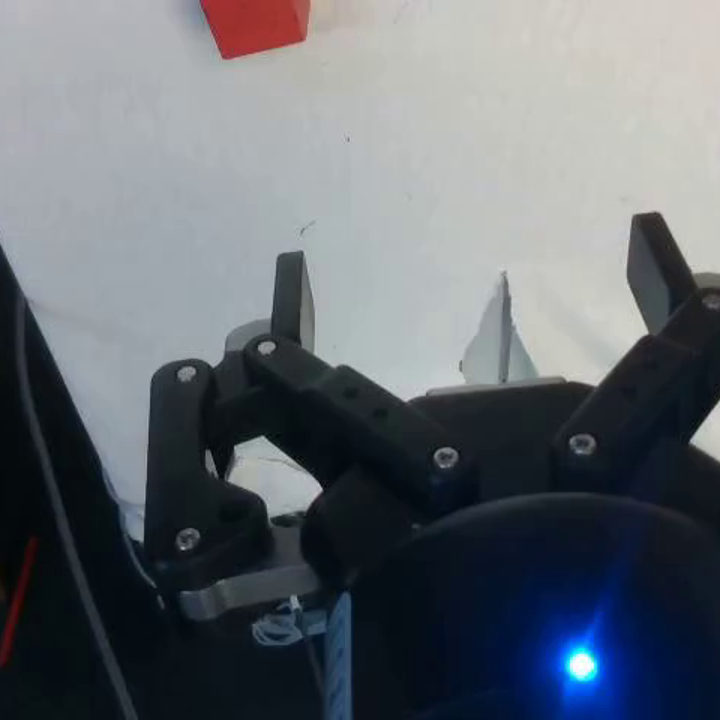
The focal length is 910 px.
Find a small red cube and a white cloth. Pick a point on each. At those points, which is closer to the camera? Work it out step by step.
Small red cube: pixel (257, 23), depth ≈ 49.8 cm
White cloth: pixel (474, 135), depth ≈ 60.7 cm
Depths: 49.8 < 60.7
Closer to the camera: small red cube
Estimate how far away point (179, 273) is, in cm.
70.3
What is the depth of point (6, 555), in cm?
118.3
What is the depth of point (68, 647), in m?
1.16
